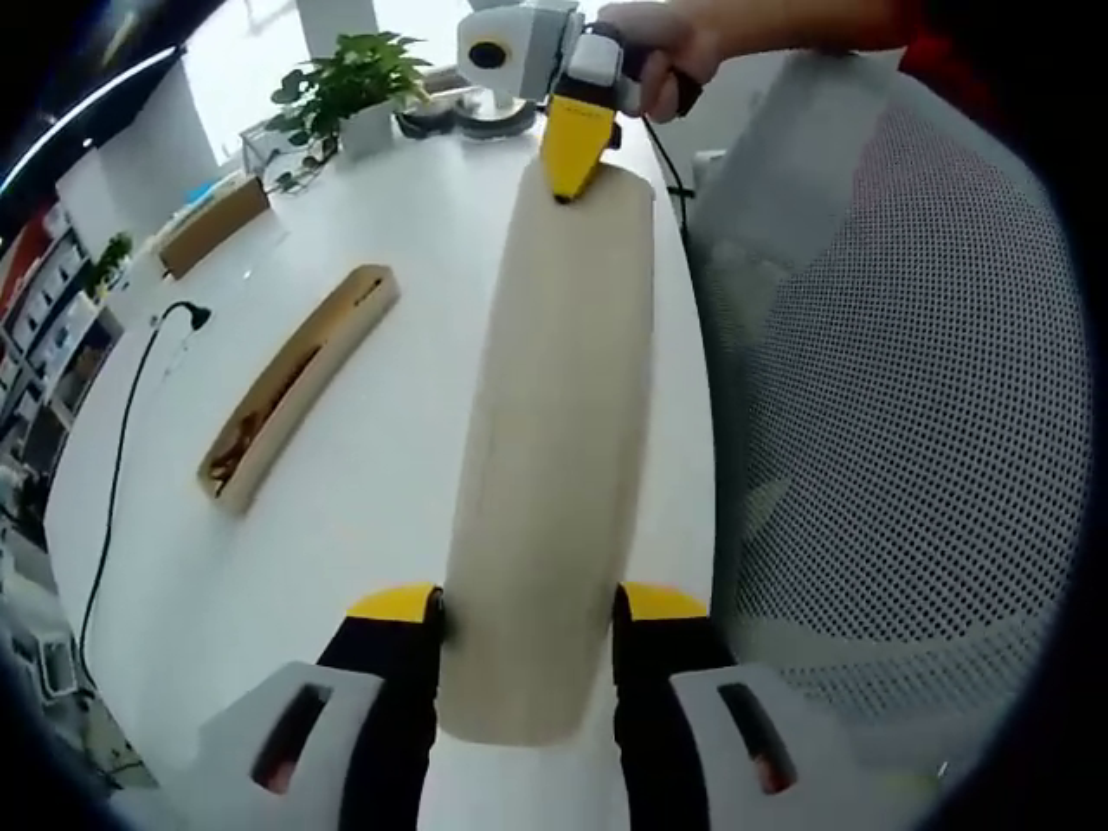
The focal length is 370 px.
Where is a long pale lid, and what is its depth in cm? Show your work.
Location: (558, 433)
Endpoints: (466, 443), (641, 468)
Span in pixels = sqrt((641 - 466)**2 + (468 - 443)**2) = 177 px
Physical span ~ 5.6 cm
Depth = focal length * physical span / span in pixels = 370 * 5.6 / 177 = 11.7 cm
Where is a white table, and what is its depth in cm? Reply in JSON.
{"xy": [397, 468], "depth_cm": 20.5}
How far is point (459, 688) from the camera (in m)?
0.094
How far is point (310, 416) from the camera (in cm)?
23.0
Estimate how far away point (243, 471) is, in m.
0.187
